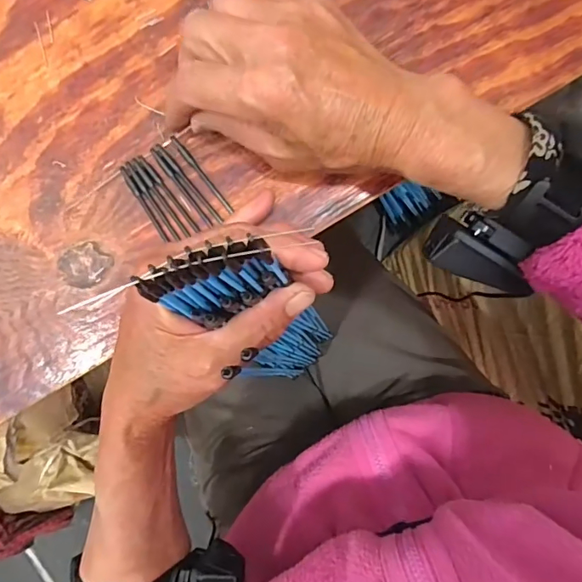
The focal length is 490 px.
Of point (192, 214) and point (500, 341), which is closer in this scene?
point (192, 214)

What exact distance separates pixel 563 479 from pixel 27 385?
42.0 cm

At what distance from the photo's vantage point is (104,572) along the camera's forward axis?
0.962ft

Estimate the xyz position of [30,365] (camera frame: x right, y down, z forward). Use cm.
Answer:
(-16.4, 4.7, 30.6)

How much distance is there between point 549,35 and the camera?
0.310 metres

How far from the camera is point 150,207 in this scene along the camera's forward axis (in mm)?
306

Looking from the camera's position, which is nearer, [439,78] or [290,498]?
[439,78]

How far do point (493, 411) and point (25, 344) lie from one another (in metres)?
0.376

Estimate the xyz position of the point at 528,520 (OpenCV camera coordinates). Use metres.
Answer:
(0.123, 0.119, 0.248)

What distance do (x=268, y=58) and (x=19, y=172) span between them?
0.175m

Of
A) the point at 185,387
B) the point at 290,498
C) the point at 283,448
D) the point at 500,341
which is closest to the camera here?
the point at 185,387

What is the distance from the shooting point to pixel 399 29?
30.8 centimetres

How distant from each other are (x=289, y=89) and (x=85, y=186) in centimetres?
14.8

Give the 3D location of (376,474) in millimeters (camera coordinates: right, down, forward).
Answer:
(68, 146, 383)

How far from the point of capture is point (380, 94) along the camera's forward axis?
9.88 inches

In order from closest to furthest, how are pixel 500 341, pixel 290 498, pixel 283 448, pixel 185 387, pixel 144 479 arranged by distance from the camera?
pixel 185 387, pixel 144 479, pixel 290 498, pixel 283 448, pixel 500 341

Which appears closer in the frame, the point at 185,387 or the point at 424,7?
the point at 185,387

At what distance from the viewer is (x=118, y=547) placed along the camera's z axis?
0.289m

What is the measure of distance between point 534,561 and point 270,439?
32.5 centimetres

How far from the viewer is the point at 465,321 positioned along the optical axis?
0.837m

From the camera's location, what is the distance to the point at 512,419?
432mm

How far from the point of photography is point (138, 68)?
304mm

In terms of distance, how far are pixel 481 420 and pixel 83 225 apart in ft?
1.134
